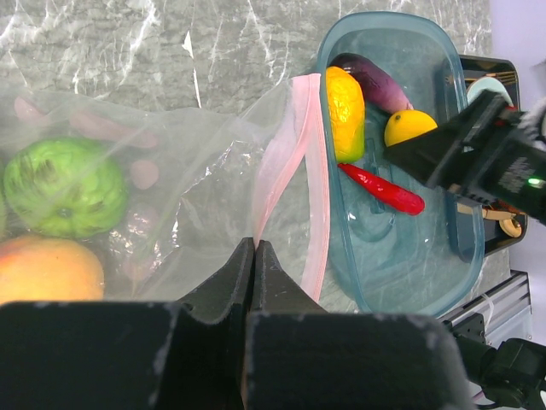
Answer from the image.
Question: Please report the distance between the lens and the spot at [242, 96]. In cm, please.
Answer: About 36.7 centimeters from the camera.

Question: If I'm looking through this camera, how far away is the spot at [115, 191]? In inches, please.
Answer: 10.9 inches, roughly.

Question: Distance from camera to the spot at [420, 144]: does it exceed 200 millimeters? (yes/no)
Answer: Yes.

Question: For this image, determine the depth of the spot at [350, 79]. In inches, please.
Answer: Maybe 14.4 inches.

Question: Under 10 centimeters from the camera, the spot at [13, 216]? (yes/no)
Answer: No.

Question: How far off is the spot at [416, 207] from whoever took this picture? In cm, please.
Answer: Its depth is about 46.0 centimeters.

